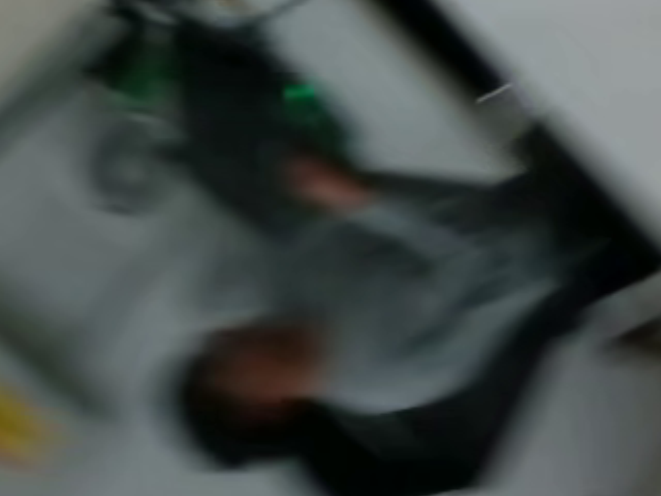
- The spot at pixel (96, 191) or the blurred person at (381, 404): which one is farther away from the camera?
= spot at pixel (96, 191)
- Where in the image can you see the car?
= not in frame
